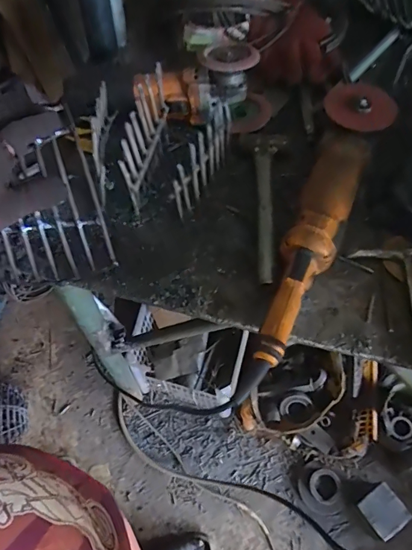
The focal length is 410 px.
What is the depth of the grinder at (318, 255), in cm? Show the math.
Edges: (372, 85), (232, 405)
Real size ≈ 40.7 cm
Size in pixels = √((372 − 232)² + (405 − 85)²) = 349 px
Distance = focal length × real size ÷ size in pixels = 410 × 40.7 ÷ 349 = 47.8 cm
